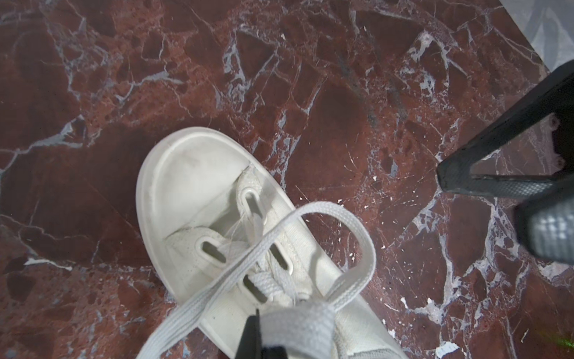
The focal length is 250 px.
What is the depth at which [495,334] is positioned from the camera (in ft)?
0.876

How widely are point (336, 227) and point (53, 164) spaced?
8.84 inches

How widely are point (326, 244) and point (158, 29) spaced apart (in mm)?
227

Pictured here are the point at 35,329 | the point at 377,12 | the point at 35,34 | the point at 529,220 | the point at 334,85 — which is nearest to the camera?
the point at 529,220

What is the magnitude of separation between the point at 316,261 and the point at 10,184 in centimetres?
20.7

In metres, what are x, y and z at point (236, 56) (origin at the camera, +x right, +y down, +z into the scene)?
(-0.048, -0.105, 0.228)

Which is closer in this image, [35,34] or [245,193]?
[245,193]

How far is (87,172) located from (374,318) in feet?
0.689

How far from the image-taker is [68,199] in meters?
0.157

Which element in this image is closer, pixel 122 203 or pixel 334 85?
pixel 122 203

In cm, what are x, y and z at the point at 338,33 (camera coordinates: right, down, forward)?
(5.4, -14.5, 27.8)

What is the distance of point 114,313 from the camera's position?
0.153 meters

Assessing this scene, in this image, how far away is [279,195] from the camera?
169 mm

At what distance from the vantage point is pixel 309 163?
0.761 feet

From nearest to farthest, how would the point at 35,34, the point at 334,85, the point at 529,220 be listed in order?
the point at 529,220, the point at 35,34, the point at 334,85

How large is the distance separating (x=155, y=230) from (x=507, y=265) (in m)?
0.358

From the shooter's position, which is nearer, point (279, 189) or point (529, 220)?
point (529, 220)

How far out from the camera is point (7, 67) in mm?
160

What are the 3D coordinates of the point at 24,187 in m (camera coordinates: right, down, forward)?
(-0.178, 0.005, 0.149)

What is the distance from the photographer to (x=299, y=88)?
245 millimetres

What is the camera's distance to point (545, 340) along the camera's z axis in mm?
289

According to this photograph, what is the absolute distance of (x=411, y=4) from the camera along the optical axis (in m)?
0.330

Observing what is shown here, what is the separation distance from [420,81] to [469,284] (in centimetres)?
21.1
